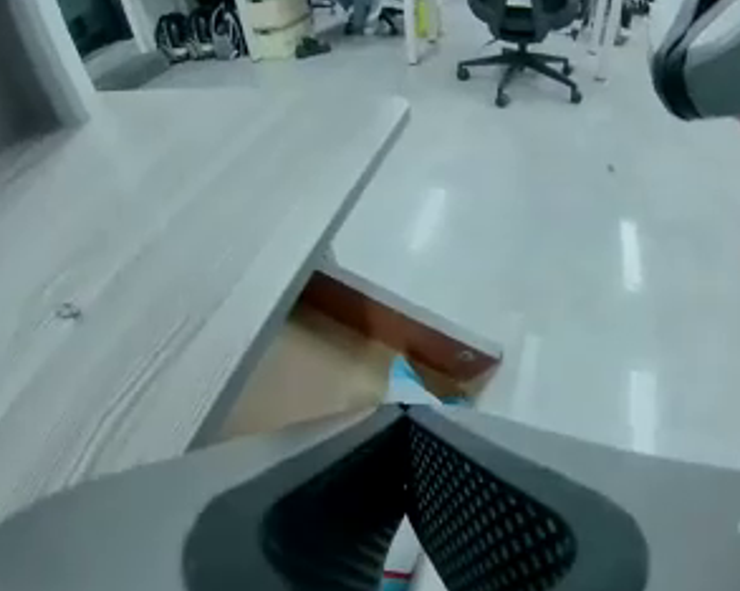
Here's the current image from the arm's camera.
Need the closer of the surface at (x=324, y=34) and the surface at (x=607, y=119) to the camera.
The surface at (x=607, y=119), I think.

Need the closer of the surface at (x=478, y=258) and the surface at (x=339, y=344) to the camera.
The surface at (x=339, y=344), I think.

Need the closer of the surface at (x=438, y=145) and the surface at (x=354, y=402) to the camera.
The surface at (x=354, y=402), I think.

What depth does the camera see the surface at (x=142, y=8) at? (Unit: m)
That's 2.37 meters.

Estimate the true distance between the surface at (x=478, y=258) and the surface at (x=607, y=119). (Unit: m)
The distance is about 1.12 meters.

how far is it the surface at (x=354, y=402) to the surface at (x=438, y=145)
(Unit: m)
Roughly 1.39 meters.

